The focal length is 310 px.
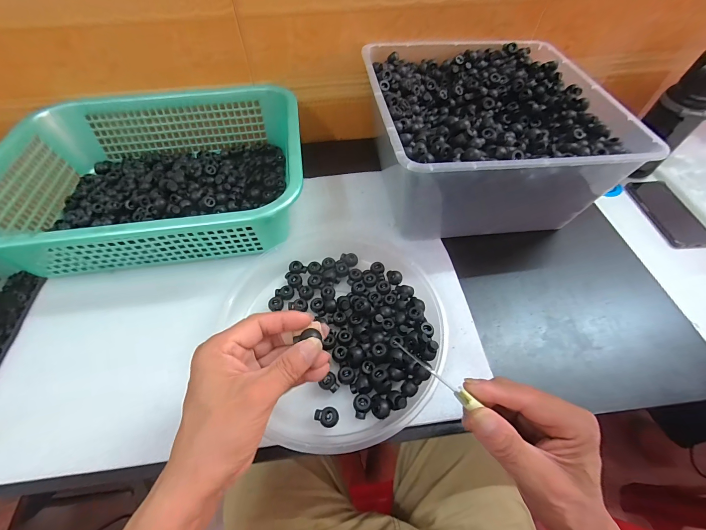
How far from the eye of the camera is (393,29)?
46.6 centimetres

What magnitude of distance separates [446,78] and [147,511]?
582 mm

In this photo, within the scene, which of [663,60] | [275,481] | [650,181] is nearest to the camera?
[275,481]

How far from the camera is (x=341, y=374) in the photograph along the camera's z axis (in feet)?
1.045

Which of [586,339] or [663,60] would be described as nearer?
[586,339]

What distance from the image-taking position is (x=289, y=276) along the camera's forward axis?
0.388 meters

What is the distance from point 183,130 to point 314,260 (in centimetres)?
33.6

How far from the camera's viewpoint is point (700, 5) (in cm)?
50.6

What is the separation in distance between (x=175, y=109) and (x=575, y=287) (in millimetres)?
633

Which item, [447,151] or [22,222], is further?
[22,222]

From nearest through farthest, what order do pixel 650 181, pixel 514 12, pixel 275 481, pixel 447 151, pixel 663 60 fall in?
pixel 447 151
pixel 275 481
pixel 514 12
pixel 663 60
pixel 650 181

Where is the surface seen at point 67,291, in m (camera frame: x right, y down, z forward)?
(-0.359, 0.033, 0.396)

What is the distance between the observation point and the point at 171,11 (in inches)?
16.44

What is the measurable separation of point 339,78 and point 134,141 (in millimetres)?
358

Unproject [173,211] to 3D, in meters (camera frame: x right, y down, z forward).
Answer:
(-0.235, -0.070, 0.410)

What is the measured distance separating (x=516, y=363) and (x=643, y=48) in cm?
66.3

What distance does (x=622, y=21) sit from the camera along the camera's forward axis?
56.0 cm

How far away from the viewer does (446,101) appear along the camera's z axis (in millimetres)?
453

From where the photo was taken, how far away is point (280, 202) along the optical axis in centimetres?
33.7

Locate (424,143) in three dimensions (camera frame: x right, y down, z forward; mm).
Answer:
(82, -138, 357)

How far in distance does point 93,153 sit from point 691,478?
172.2 centimetres

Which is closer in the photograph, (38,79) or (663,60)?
(38,79)

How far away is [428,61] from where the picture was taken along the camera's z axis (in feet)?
1.585
